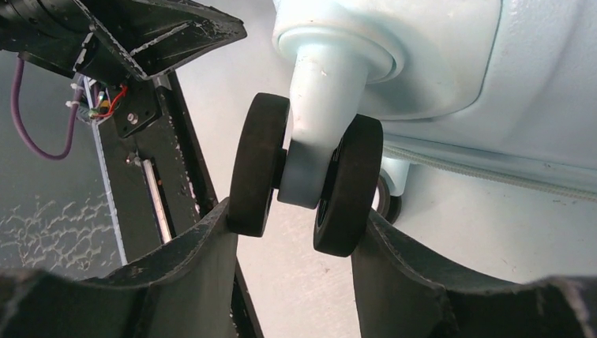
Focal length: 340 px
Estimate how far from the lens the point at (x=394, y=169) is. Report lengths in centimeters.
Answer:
Depth: 29 cm.
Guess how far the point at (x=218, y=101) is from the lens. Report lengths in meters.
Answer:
The depth is 0.41 m.
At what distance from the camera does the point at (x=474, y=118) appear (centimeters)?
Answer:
It's 14 cm away.
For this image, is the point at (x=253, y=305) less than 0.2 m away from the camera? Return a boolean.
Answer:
false
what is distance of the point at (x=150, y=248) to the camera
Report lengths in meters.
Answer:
About 0.41 m from the camera.
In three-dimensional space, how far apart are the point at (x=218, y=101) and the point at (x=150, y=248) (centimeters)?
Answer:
Somewhere around 19 cm.
